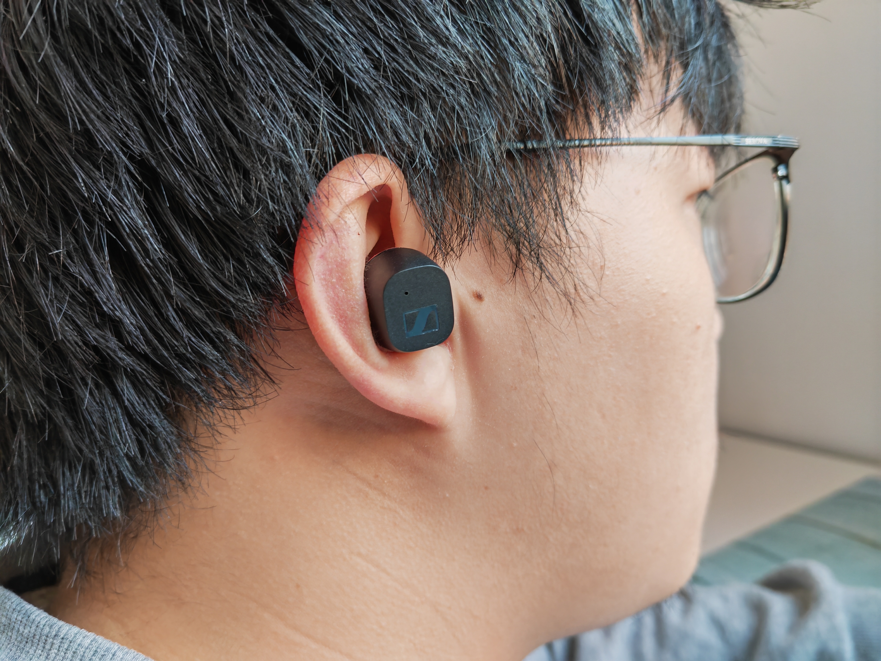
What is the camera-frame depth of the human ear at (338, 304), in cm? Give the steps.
Opposite edges: (371, 154), (427, 424)
Physical size across the line of sight ≈ 6.3 cm
Apparent size = √((427 − 371)² + (424 − 154)²) = 276 px
Focal length ≈ 690 px
Depth = focal length × physical size / apparent size = 690 × 6.3 / 276 = 15.8 cm
